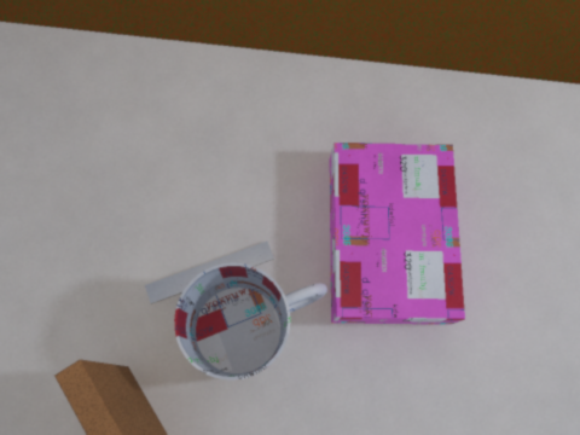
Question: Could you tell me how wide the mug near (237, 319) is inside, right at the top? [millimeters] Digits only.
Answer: 86

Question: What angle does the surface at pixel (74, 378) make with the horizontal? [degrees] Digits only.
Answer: 0

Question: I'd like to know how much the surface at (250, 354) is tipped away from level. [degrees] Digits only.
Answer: 0

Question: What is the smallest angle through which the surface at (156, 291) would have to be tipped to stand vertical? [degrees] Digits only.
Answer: 90

